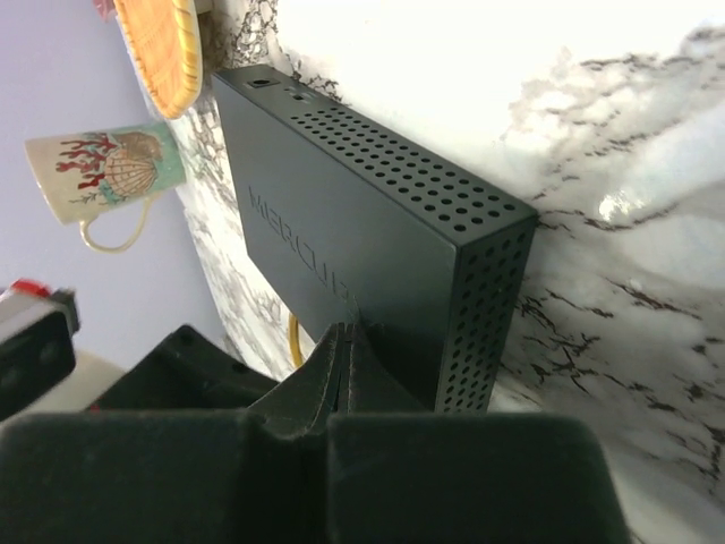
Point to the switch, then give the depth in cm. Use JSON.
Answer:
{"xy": [341, 243], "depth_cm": 13.7}

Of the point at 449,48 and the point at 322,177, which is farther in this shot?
the point at 322,177

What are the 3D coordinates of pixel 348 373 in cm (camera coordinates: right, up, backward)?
(-0.4, -2.2, -9.9)

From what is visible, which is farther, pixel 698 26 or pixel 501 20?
pixel 501 20

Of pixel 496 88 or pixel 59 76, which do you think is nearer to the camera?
pixel 496 88

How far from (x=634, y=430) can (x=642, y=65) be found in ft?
0.248

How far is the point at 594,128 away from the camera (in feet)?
0.269

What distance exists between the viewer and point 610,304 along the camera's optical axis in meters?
0.093

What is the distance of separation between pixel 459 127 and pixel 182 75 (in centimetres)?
18.1

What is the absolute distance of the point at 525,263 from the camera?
108mm

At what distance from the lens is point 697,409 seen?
3.32 inches

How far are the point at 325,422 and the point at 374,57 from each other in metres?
0.107

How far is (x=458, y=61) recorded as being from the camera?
0.104m

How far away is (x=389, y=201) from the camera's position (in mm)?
105

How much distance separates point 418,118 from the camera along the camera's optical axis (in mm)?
124

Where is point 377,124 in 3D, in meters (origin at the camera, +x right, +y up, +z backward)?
(0.004, 0.047, -0.140)

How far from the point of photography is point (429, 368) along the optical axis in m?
0.115

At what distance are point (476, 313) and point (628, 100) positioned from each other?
0.175 feet
